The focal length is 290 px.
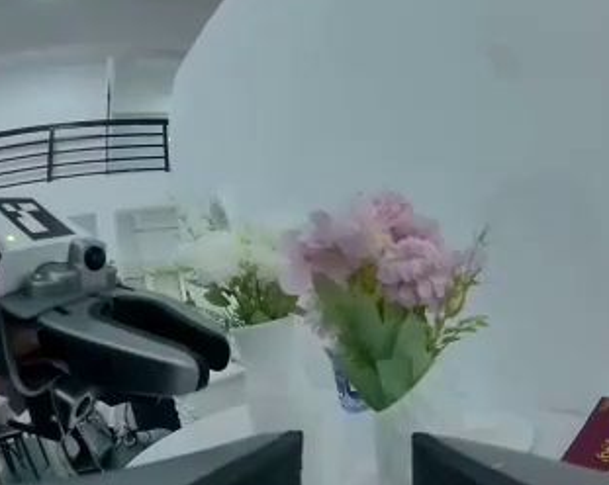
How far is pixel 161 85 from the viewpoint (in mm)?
4445

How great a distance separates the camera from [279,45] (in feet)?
3.268

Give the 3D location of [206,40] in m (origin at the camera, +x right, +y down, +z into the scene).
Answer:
(-0.747, -1.487, 1.996)

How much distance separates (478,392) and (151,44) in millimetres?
6172

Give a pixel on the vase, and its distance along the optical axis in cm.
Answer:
[394, 452], 15.4 cm

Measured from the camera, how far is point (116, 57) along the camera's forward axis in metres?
4.219

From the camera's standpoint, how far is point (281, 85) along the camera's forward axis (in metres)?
0.989

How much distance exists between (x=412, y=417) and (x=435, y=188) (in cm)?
44.0

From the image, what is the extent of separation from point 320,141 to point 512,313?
0.639 metres

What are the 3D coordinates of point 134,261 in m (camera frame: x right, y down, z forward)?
(-2.368, 0.205, 3.924)

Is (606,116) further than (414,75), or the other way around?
(414,75)

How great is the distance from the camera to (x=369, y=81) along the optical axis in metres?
0.625

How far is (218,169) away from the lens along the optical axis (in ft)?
5.560

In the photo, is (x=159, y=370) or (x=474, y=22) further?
(x=474, y=22)

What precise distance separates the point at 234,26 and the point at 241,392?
5.888 feet

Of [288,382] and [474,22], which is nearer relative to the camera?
[288,382]

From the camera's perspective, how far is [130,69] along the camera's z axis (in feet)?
14.096

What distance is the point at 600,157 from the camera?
263 millimetres
